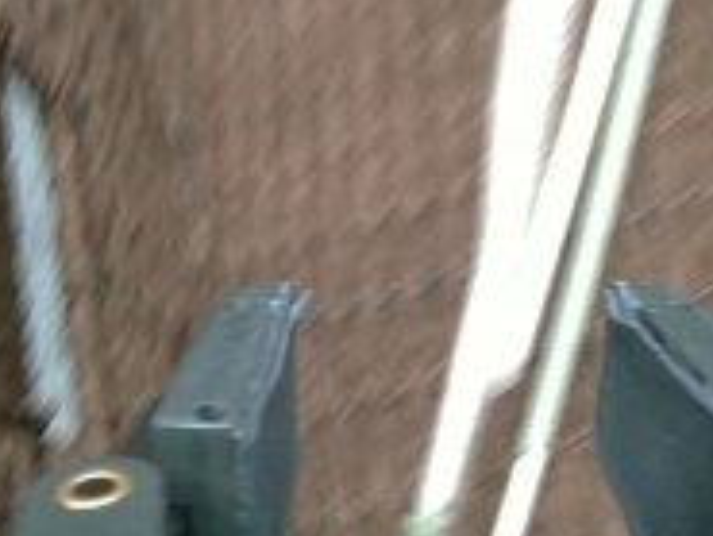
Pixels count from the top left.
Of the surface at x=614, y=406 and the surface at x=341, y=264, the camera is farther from the surface at x=341, y=264.
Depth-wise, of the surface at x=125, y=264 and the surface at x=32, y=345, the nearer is the surface at x=32, y=345.
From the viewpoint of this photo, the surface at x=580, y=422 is 21.3 cm away.
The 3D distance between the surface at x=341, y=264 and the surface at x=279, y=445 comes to 15.8 cm.
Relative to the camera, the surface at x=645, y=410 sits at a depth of 9.1 cm.
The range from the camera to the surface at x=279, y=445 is 8.5 cm.
